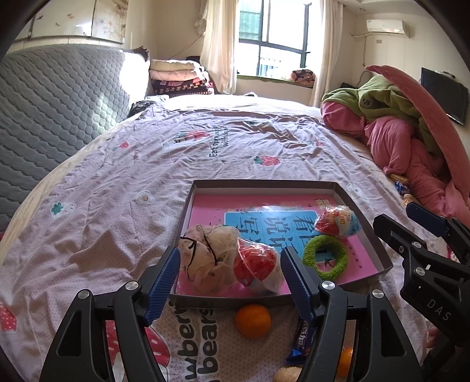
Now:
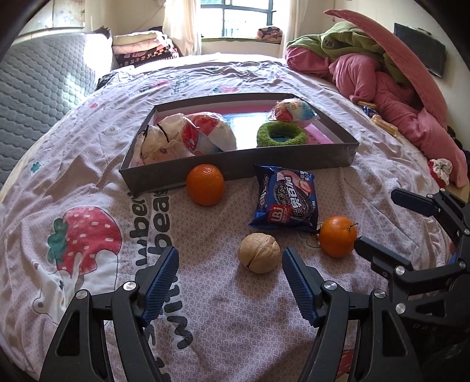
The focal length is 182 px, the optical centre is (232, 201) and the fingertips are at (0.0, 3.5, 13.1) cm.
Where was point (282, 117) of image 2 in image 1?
[328, 230]
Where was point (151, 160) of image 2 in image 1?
[198, 285]
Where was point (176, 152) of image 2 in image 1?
[224, 274]
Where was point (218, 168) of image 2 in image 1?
[266, 309]
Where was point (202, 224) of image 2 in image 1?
[246, 353]
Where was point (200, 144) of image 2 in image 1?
[253, 285]
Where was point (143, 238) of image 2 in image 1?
[191, 358]
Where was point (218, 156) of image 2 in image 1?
[268, 299]
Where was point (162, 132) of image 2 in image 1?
[210, 251]
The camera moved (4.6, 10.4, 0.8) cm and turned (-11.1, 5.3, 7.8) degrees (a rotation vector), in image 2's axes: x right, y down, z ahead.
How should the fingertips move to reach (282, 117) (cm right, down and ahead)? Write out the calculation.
Same point in image 1: (328, 230)
Lens distortion: too large to triangulate
Depth by eye ≈ 24.8 cm
Right of the camera ≈ 7.6 cm
Down from the camera ≈ -12.9 cm
From the fingertips = (right, down, depth) - fingertips = (7.6, -12.9, 24.8) - (0.0, 3.5, 13.1) = (7.6, -16.4, 11.7) cm
Is that point where the fingertips would close? no
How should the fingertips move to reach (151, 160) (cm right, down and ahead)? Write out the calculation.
Same point in image 1: (198, 285)
Lens distortion: too large to triangulate
Depth by eye ≈ 18.5 cm
Right of the camera ≈ -9.1 cm
Down from the camera ≈ -4.6 cm
From the fingertips = (right, down, depth) - fingertips = (-9.1, -4.6, 18.5) - (0.0, 3.5, 13.1) = (-9.1, -8.1, 5.4) cm
Is that point where the fingertips would close? no
